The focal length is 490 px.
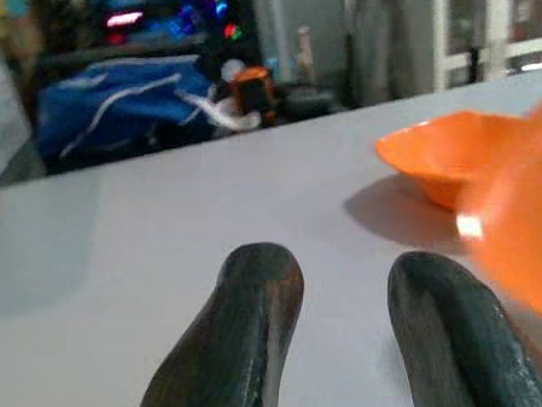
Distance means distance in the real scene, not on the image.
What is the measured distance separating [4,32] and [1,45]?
138mm

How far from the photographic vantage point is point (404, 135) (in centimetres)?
50.4

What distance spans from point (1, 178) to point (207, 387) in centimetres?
84.9

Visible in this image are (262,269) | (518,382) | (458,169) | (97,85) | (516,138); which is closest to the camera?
(518,382)

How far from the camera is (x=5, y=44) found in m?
1.031

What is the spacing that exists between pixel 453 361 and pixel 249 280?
0.113 ft

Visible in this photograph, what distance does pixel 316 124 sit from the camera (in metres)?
0.794

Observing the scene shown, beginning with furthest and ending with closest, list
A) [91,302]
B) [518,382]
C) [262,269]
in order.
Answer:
[91,302]
[262,269]
[518,382]

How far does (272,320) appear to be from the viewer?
74mm

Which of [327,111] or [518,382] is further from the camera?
[327,111]

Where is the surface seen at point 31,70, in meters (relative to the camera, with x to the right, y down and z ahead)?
(-0.504, -0.280, 1.076)

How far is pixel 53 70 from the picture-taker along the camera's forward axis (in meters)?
1.075

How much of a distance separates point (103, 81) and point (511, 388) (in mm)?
858

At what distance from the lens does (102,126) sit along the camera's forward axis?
82.2 cm

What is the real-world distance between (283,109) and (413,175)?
0.490 m

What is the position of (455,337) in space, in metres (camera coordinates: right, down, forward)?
(0.026, 0.019, 0.067)

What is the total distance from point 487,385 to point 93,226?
0.538 meters

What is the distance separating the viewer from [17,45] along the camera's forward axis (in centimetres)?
106.1

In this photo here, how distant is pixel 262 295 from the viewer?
0.077 metres

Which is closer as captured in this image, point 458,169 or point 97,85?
point 458,169

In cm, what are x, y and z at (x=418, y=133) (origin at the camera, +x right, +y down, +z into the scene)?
(15.6, -7.4, 51.2)

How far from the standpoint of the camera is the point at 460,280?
0.078 m

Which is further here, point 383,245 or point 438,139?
point 438,139
